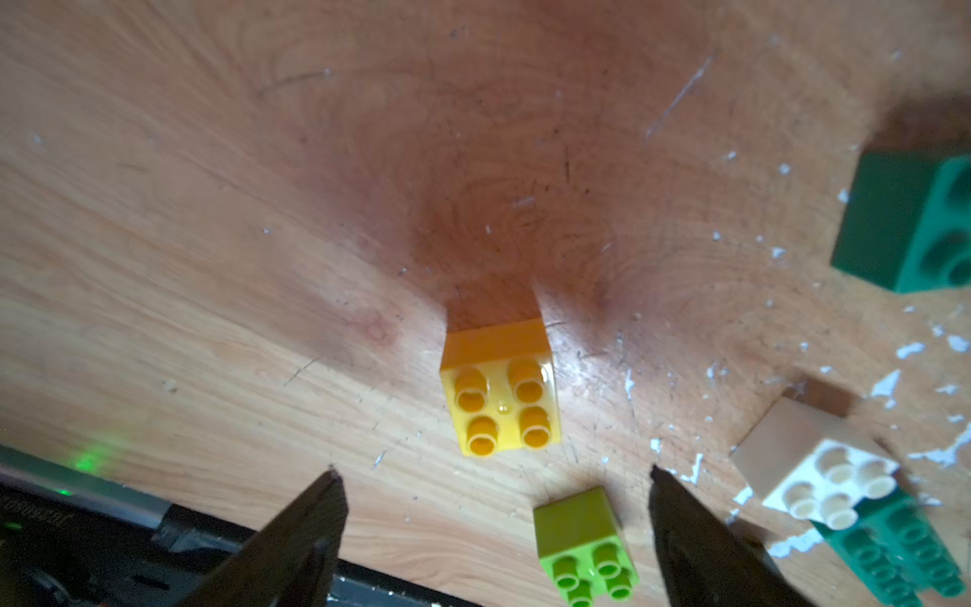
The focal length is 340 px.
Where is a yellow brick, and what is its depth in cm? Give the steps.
Pixel: (497, 361)
Endpoints: (447, 398), (553, 381)
Apparent span = sqrt((553 - 447)^2 + (398 - 381)^2) = 107 px
Actual span: about 3.0 cm
Distance from the camera = focal length * actual span / apparent span = 340 * 3.0 / 107 = 9.5 cm
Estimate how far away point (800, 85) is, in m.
0.086
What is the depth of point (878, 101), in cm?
8.7
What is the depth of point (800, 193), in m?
0.096
